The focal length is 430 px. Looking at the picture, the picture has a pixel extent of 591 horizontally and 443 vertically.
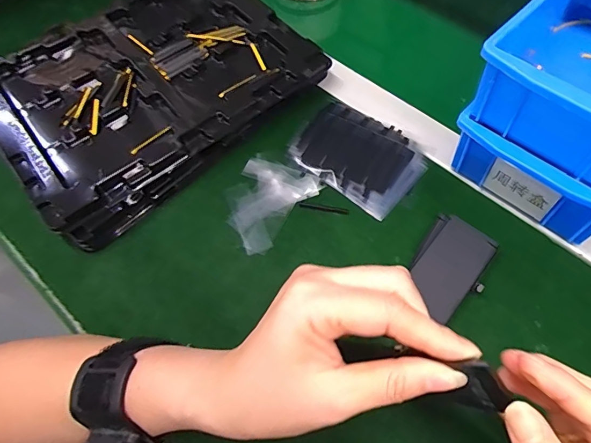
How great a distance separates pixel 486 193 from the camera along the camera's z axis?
352mm

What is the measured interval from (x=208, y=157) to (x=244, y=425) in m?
0.236

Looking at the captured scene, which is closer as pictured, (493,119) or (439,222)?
(493,119)

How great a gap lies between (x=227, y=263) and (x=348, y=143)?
14.8 centimetres

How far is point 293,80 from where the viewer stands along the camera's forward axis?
0.390m

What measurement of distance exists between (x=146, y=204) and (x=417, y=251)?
22.4 cm

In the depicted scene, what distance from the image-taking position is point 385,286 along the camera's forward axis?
0.637 feet

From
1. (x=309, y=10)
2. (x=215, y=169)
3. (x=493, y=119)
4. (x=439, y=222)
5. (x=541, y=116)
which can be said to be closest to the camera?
(x=541, y=116)

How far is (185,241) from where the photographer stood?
349mm

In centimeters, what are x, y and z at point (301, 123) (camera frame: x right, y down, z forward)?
(0.7, -9.1, 39.8)

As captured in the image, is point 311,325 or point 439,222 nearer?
point 311,325

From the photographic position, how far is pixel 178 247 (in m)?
0.347

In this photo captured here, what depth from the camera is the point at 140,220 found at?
0.363m

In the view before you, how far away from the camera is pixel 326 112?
39.9 centimetres

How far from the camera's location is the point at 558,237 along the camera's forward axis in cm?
32.2

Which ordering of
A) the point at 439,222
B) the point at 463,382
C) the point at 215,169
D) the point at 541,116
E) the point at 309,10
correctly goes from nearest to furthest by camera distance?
the point at 463,382 < the point at 541,116 < the point at 439,222 < the point at 215,169 < the point at 309,10

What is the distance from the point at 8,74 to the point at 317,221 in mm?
327

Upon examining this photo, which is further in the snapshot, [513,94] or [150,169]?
[150,169]

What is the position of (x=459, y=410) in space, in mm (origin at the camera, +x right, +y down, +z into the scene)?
(106, 122, 268)

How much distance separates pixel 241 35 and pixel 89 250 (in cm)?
24.7

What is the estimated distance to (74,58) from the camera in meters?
0.444

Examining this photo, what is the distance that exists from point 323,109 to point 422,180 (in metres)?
0.116

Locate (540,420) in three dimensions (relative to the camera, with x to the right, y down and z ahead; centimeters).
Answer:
(10.1, 8.2, 16.8)
